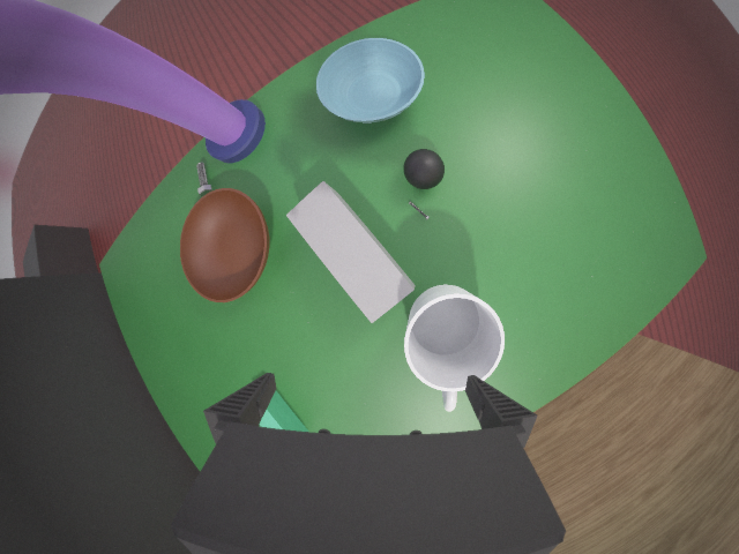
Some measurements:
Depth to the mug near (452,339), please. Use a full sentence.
The camera sees the mug near (452,339) at a depth of 306 mm.
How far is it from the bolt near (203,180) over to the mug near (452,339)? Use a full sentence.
distance from the bolt near (203,180) to the mug near (452,339) is roughly 373 mm
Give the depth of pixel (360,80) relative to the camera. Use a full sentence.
The camera sees pixel (360,80) at a depth of 308 mm.
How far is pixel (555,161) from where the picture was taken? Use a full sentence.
Pixel (555,161) appears at a camera distance of 279 mm.
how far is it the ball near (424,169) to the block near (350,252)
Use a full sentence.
The direct distance between the ball near (424,169) and the block near (350,252) works out to 107 mm.
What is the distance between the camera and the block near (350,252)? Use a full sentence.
By my estimate, the block near (350,252) is 270 mm from the camera.
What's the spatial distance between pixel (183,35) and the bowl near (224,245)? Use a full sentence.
The vector from pixel (183,35) to the bowl near (224,245) has a length of 2127 mm.
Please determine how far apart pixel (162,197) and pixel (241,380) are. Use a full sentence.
The distance from pixel (162,197) to pixel (241,380) is 305 mm.
